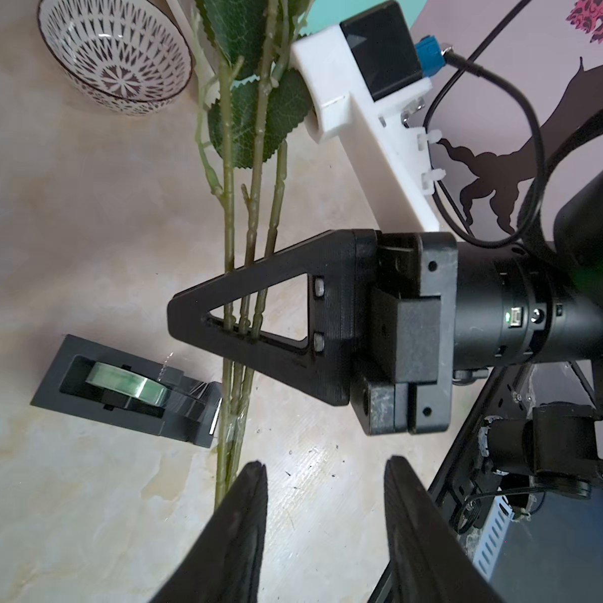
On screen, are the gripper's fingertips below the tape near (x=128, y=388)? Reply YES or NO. YES.
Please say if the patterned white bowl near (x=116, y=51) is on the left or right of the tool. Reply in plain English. In this image, the patterned white bowl near (x=116, y=51) sits on the gripper's left.
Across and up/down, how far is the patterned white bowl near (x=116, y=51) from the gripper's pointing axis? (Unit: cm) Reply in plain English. The in-plane displacement from the gripper axis to the patterned white bowl near (x=116, y=51) amounts to 19.8 cm to the left and 13.4 cm up.
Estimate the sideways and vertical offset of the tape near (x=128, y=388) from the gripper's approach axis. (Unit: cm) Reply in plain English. In the gripper's own frame, pointing the fingers straight at the tape near (x=128, y=388) calls for a shift of 12.4 cm to the left and 6.3 cm down.
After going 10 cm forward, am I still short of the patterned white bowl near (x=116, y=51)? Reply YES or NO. YES
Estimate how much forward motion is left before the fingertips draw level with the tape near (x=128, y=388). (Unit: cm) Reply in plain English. Counting only the direction the gripper points, the tape near (x=128, y=388) is ahead of the jaw tips by 10.5 cm.
